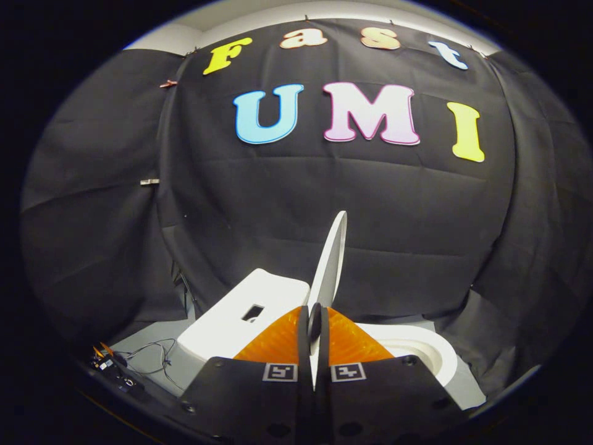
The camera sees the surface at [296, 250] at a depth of 0.91 m.
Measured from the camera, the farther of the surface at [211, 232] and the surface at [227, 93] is the surface at [211, 232].
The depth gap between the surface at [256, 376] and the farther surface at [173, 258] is 1.10 m.
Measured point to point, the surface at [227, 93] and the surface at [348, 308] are 1.43 m apart.
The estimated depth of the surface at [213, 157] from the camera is 0.90 m.
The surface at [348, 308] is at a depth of 0.93 m.
